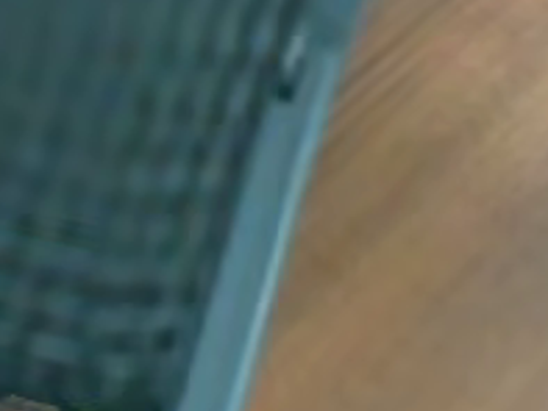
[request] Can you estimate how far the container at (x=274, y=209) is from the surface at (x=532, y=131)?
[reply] 12.6 inches.
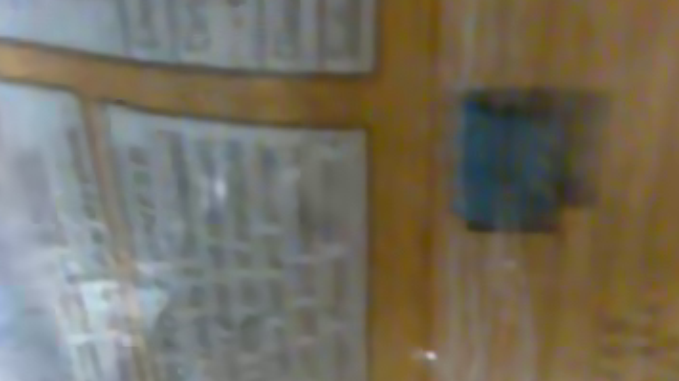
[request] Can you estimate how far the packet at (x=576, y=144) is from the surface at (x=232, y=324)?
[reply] 1.1 inches.
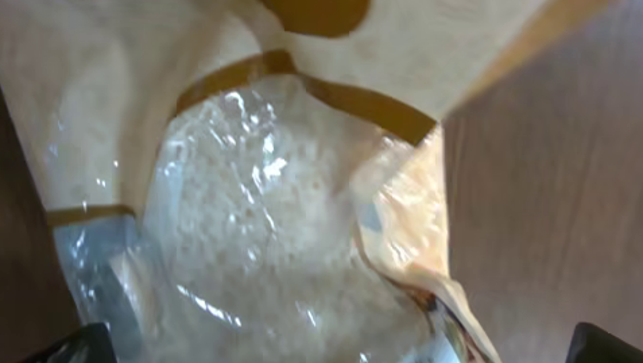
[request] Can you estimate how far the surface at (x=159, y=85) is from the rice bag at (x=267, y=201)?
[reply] 1.4 inches.
